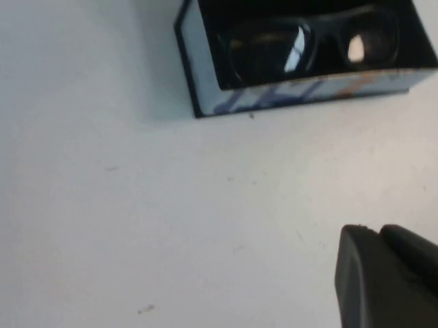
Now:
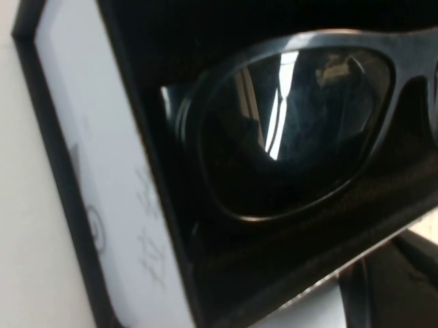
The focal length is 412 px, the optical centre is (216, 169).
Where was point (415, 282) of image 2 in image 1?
on the gripper
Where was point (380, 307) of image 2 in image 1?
on the gripper
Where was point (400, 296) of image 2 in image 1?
on the gripper
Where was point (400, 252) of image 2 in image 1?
on the gripper
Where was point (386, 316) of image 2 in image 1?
on the gripper
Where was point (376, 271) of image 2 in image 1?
on the gripper
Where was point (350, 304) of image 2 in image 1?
on the gripper
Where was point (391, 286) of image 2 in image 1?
on the gripper
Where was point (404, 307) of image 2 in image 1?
on the gripper
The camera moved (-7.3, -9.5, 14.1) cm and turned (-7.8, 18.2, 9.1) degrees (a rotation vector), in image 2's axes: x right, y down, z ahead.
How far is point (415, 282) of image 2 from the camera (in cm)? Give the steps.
Same point in image 1: it moves with the camera, so can't triangulate
Depth ≈ 8.2 cm
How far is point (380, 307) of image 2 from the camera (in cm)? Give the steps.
Same point in image 1: it moves with the camera, so can't triangulate
Depth ≈ 7.2 cm
